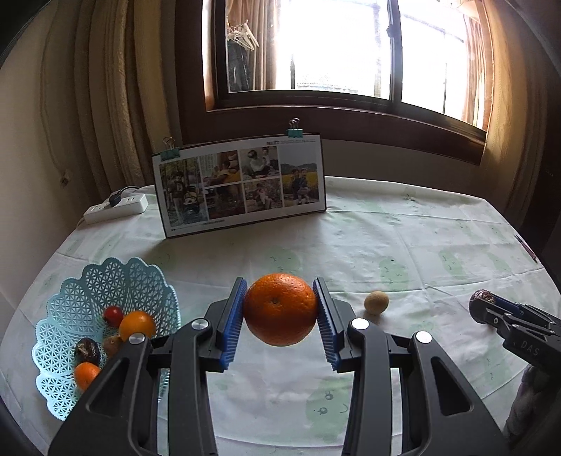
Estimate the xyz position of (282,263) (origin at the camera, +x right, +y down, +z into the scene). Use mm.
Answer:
(5, 45, 286)

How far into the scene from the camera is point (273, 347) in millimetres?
189

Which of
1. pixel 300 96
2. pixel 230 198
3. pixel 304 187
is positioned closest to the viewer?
pixel 230 198

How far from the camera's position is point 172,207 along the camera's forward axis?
321 mm

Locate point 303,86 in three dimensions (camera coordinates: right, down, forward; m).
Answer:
(0.106, -0.612, 0.768)

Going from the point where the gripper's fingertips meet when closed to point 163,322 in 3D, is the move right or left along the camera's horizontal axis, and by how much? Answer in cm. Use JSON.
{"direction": "left", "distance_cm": 11.9}

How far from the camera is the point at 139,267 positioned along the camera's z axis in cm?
21.0

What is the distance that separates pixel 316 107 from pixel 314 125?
63 mm

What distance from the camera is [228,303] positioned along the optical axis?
9.5cm

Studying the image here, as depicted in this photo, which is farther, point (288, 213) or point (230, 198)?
point (288, 213)

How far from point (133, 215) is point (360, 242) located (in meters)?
0.459

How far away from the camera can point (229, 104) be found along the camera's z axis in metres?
0.731

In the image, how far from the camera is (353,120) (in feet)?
2.080

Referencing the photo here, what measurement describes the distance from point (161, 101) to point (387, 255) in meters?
0.781

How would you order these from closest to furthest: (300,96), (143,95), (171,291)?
(171,291) → (143,95) → (300,96)

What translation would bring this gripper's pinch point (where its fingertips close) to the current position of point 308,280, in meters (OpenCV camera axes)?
(0.038, 0.028, 0.130)

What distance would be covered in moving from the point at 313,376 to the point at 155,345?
149 mm

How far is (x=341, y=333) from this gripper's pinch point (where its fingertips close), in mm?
62

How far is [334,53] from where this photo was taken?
651 mm

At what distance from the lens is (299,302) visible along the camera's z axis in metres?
0.097

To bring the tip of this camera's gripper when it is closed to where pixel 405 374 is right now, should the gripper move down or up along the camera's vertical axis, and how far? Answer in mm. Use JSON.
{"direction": "down", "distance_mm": 21}

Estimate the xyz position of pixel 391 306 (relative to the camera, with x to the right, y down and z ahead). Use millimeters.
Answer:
(134, 91, 219)

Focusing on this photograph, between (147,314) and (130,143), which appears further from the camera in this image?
(130,143)

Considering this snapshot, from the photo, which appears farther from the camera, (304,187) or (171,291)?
(304,187)

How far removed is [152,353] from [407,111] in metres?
0.981

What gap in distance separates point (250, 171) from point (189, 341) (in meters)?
0.305

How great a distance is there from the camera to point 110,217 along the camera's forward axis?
0.387 m
